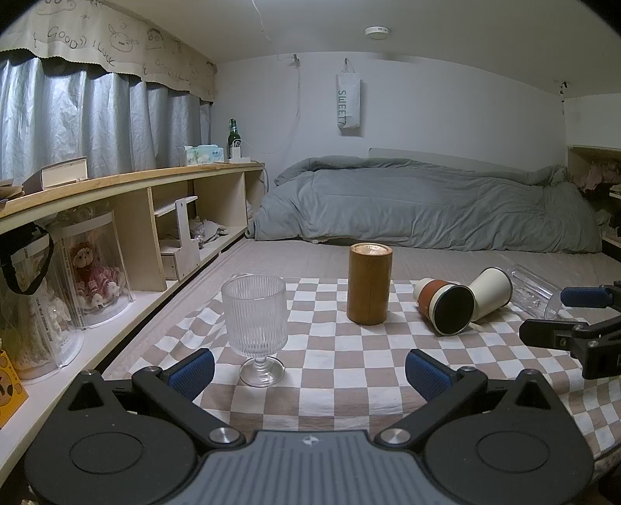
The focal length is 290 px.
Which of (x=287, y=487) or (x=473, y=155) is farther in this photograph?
(x=473, y=155)

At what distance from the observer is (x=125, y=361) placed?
16.84 inches

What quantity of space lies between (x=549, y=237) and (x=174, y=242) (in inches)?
60.90

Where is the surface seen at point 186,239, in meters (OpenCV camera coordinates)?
(-0.325, -0.114, 0.711)

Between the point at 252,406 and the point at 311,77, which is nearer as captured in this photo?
the point at 252,406

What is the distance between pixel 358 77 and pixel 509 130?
0.936m

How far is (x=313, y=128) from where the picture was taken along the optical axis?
136.6cm

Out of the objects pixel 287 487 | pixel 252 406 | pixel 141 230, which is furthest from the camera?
pixel 141 230

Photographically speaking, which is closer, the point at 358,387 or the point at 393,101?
the point at 358,387

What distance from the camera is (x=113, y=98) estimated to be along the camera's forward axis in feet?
2.091

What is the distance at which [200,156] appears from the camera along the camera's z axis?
1.023m

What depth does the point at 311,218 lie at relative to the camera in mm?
1135

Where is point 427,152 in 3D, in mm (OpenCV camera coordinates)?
(634, -701, 1347)

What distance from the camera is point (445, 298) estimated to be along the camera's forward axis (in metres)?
0.403

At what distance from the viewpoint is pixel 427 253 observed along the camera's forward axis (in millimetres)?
1063

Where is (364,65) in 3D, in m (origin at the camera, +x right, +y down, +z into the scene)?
(0.291, -1.149, 1.194)

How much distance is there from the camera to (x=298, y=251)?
1.039 metres

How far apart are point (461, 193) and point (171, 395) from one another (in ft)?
4.658

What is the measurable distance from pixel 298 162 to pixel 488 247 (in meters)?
0.978

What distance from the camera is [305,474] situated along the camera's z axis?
4.7 centimetres

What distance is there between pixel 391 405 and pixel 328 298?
274 mm

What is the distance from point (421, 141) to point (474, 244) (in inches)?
25.42

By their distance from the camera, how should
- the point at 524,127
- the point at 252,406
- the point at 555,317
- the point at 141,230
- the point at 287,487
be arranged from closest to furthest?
the point at 287,487 → the point at 252,406 → the point at 555,317 → the point at 141,230 → the point at 524,127
